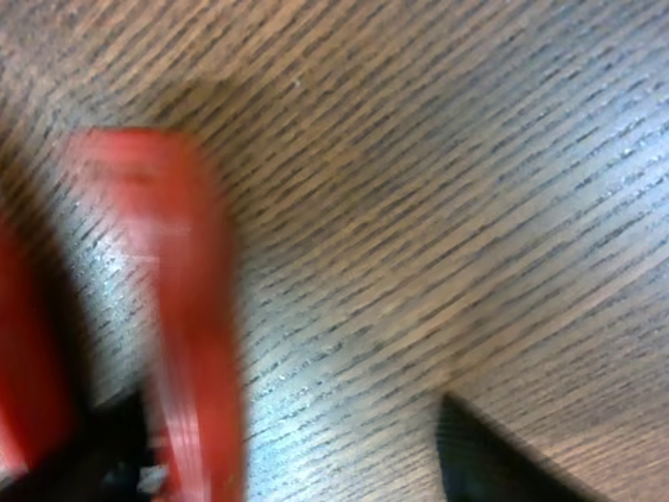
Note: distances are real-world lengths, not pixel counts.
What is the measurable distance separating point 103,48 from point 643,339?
11.0cm

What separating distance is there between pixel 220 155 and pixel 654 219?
0.246 ft

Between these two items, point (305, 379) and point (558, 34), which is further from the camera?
point (305, 379)

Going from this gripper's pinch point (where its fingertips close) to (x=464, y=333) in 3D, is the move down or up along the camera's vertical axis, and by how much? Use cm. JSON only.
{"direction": "up", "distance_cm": 1.9}

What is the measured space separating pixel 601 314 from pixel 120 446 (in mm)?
91

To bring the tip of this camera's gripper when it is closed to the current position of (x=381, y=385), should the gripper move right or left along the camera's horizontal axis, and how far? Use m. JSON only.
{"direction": "right", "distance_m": 0.019}

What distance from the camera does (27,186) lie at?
2.79 inches

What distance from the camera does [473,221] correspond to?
0.081 meters

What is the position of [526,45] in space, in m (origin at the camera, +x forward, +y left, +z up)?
(0.070, -0.028, 0.031)

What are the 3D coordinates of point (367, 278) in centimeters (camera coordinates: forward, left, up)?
(8.3, -0.6, -0.5)

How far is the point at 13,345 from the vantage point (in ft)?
0.248

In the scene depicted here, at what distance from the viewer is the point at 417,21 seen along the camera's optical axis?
6.7cm

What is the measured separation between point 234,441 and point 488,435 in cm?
5.0

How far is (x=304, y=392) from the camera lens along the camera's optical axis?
0.305ft

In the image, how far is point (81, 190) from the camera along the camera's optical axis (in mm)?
72

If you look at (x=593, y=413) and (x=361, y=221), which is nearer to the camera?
(x=361, y=221)

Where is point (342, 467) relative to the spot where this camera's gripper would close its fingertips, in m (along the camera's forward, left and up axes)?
(0.008, -0.011, -0.015)

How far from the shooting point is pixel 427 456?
103 mm

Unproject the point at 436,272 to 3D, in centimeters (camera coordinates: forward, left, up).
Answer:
(8.4, -1.8, -0.4)

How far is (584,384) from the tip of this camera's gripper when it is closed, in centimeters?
6.1

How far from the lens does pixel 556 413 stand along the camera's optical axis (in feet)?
0.331

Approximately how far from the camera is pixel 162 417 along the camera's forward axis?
8.6 cm

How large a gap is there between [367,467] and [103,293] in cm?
6.9

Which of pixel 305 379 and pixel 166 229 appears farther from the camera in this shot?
pixel 305 379
